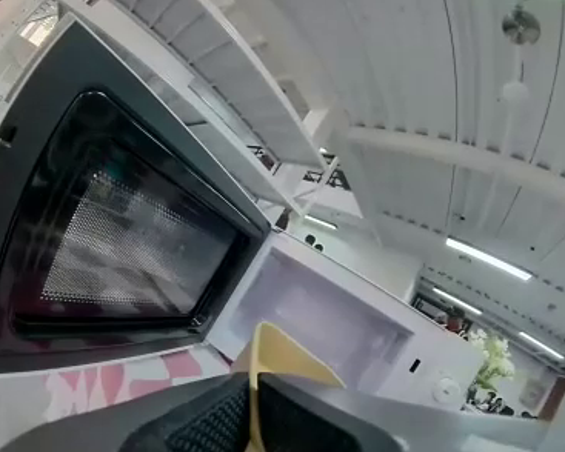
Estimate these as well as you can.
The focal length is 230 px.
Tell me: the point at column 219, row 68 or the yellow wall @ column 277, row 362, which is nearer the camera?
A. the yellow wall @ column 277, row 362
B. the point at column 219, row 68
A

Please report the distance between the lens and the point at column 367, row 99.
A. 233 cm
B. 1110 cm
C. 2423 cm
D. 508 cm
A

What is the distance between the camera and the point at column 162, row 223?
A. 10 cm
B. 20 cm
B

